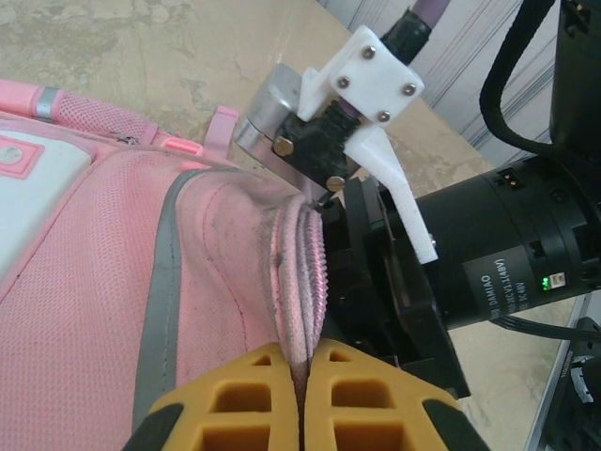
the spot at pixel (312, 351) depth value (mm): 81
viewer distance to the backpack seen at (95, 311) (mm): 167
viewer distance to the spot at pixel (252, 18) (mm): 570
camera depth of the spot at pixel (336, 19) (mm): 743
